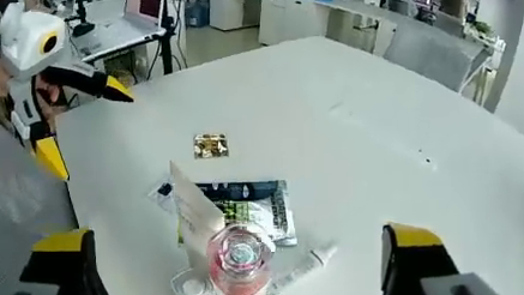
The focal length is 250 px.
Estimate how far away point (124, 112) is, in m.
0.57
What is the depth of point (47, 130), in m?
0.20
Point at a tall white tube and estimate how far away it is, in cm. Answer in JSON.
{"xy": [194, 204], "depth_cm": 16.1}
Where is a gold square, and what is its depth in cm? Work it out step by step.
Pixel: (211, 145)
Opposite edges: (193, 146), (226, 144)
Size in the image = √((226 - 193)² + (146 - 144)²) = 33 px
Actual size ≈ 6.4 cm
Depth = focal length × actual size / size in the image = 250 × 6.4 / 33 = 48.5 cm
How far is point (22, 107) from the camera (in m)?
0.20
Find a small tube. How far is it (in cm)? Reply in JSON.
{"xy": [299, 269], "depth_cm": 24.7}
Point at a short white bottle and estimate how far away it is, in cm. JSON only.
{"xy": [187, 293], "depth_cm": 15.0}
